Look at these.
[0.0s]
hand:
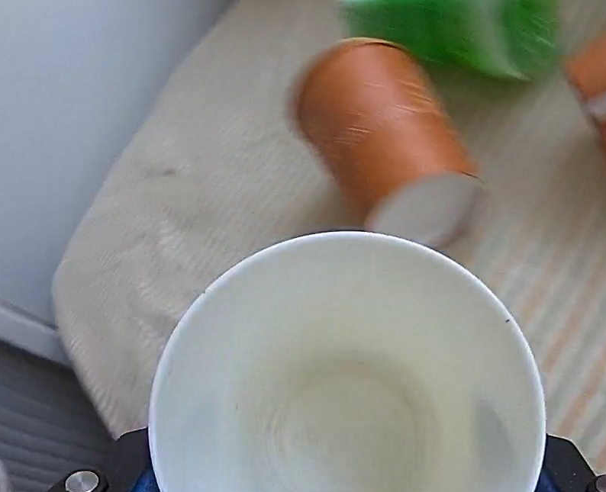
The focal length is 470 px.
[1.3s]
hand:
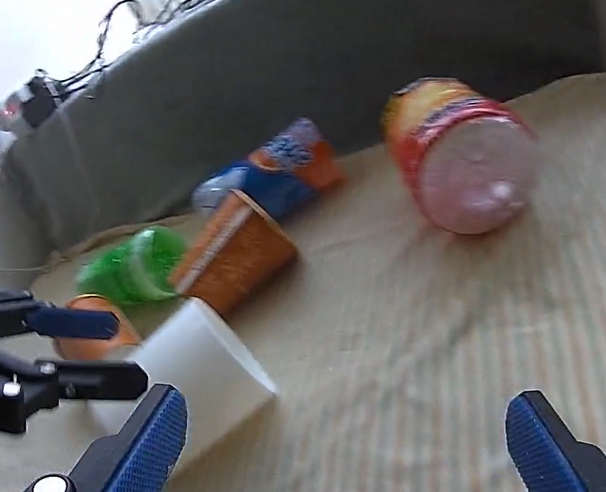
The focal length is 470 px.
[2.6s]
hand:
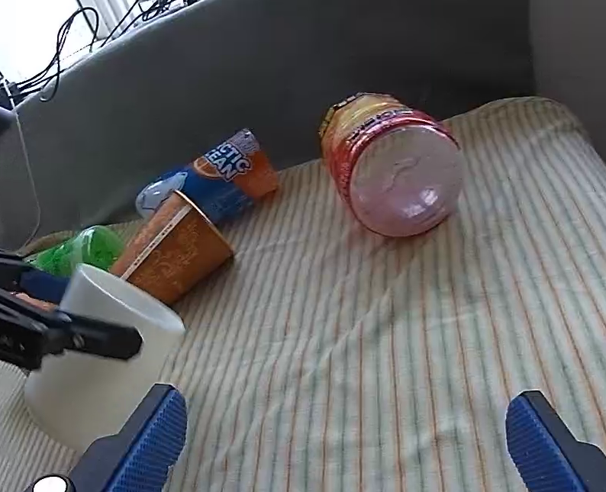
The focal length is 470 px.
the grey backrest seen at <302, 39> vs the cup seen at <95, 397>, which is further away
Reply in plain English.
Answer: Looks like the grey backrest.
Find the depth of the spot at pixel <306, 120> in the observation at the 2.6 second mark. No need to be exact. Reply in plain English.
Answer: About 49 cm from the camera.
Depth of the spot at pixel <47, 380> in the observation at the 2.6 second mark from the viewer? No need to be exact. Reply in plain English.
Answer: The spot at pixel <47, 380> in the observation at the 2.6 second mark sits about 23 cm away.
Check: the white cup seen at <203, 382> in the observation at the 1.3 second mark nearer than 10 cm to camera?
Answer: Nope.
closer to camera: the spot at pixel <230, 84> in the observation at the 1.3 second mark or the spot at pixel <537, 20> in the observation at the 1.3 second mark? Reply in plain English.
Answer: Looks like the spot at pixel <537, 20> in the observation at the 1.3 second mark.
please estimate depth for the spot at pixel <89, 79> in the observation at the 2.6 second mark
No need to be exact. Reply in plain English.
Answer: I'd estimate 49 cm.
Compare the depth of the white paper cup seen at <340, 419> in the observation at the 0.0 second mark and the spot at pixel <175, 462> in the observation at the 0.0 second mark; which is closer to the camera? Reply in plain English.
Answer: The spot at pixel <175, 462> in the observation at the 0.0 second mark is nearer.
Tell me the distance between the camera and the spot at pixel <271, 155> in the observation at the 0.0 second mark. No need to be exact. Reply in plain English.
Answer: I'd estimate 32 cm.
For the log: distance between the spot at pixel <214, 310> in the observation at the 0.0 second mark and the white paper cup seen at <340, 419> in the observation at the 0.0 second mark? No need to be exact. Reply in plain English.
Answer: 4 cm or so.
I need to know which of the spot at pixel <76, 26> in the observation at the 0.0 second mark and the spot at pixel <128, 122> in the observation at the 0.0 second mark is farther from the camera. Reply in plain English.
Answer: My answer is the spot at pixel <128, 122> in the observation at the 0.0 second mark.
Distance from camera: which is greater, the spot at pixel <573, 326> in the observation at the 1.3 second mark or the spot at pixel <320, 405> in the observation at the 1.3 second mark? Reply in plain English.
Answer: The spot at pixel <320, 405> in the observation at the 1.3 second mark, by depth.
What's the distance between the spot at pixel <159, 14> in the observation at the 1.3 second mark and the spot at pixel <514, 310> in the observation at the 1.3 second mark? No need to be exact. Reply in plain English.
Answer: Straight line: 128 cm.
